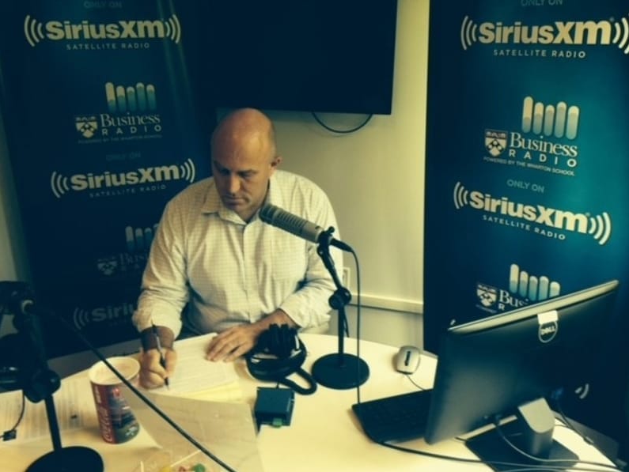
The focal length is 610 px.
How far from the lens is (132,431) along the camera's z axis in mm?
1330

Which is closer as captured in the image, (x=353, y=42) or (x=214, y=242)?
(x=214, y=242)

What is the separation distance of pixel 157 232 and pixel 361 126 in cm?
102

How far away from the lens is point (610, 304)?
130 centimetres

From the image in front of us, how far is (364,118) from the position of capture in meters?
2.56

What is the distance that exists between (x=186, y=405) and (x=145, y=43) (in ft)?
5.53

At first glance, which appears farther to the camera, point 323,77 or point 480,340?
point 323,77

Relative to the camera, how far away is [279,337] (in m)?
1.60

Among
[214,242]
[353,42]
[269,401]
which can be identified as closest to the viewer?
[269,401]

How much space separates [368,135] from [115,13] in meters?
1.10

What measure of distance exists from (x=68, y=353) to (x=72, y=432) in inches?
52.0

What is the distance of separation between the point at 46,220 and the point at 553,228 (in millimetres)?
1878

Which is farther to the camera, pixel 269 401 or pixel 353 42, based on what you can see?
pixel 353 42

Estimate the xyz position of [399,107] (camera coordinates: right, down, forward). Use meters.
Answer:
(0.35, -0.53, 2.49)

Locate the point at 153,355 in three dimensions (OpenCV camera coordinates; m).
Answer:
(-0.39, 0.29, 1.50)

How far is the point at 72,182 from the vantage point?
7.84 ft

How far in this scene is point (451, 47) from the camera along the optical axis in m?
2.11

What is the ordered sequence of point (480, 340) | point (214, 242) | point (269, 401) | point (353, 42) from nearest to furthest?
point (480, 340) < point (269, 401) < point (214, 242) < point (353, 42)

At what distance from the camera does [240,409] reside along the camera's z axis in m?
1.14

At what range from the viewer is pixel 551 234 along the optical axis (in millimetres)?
2039

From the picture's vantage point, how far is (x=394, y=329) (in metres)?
2.84

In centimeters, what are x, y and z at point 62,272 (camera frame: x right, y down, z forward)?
(-102, 15, 245)

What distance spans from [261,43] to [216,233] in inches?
38.6
